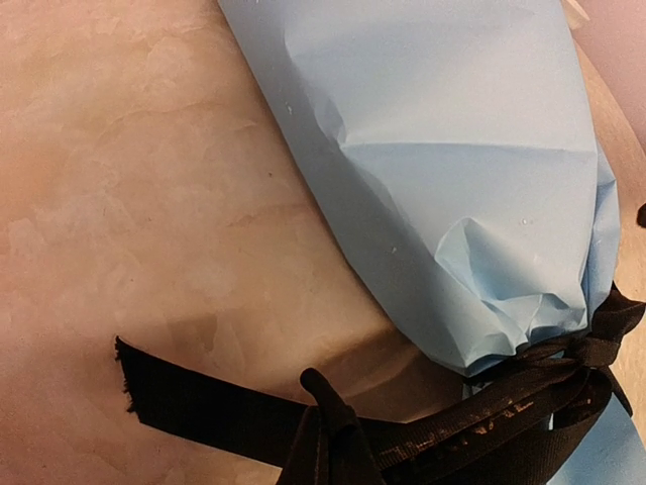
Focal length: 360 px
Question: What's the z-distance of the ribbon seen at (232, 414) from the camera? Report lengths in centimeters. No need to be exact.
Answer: Roughly 11 cm.

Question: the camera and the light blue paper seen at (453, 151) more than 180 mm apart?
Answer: Nope.

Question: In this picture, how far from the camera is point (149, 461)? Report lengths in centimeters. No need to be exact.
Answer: Roughly 10 cm.

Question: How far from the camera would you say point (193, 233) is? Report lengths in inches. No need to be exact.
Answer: Roughly 5 in.

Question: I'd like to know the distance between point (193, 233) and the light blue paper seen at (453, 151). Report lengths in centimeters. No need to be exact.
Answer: Roughly 10 cm.

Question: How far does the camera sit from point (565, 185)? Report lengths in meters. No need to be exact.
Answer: Roughly 0.11 m.

